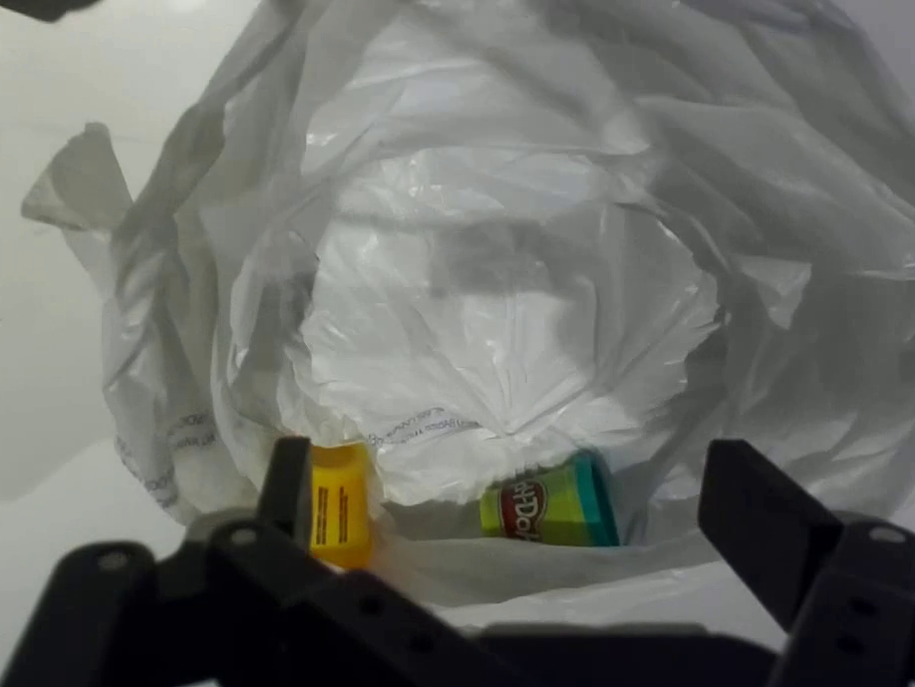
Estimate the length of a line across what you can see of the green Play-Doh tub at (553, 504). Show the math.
Actual size ~ 6.0 cm
Edge pixels: (479, 518), (608, 496)
Size in the image = sqrt((608 - 479)**2 + (518 - 496)**2) = 131 px
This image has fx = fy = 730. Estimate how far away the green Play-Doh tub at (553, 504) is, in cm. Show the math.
Distance from the camera = focal length * actual size / size in the image = 730 * 6.0 / 131 = 33.4 cm
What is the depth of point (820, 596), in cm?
9.4
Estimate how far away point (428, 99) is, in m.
0.257
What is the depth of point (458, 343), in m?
0.310
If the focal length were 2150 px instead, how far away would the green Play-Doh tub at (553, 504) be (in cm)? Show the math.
Distance from the camera = focal length * actual size / size in the image = 2150 * 6.0 / 131 = 98.5 cm
